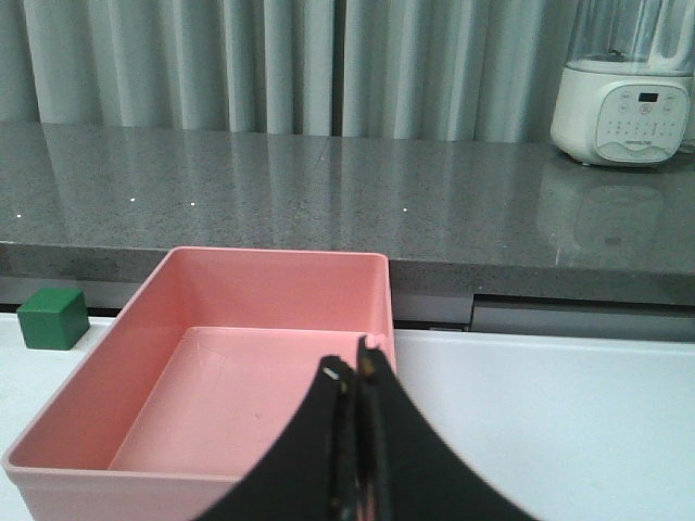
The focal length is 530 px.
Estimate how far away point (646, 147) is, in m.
0.940
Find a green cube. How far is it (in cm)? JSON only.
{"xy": [54, 320], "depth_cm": 57.2}
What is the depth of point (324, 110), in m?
1.188
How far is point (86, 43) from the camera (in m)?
1.192
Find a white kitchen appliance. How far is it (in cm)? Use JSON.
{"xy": [623, 97], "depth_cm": 90.7}
